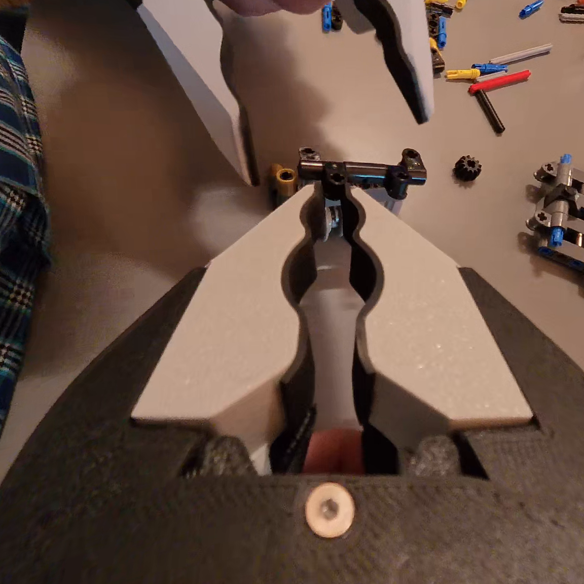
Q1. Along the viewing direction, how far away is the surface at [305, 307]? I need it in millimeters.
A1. Approx. 174 mm.

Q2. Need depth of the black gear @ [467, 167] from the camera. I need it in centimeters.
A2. Approx. 19.2 cm.

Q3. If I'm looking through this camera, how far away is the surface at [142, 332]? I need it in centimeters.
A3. Approx. 8.3 cm.

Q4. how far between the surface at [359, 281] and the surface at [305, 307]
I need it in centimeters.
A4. Approx. 6.6 cm.

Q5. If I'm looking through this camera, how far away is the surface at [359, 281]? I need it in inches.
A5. Approx. 4.3 in.

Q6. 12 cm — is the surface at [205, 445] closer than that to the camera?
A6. Yes.

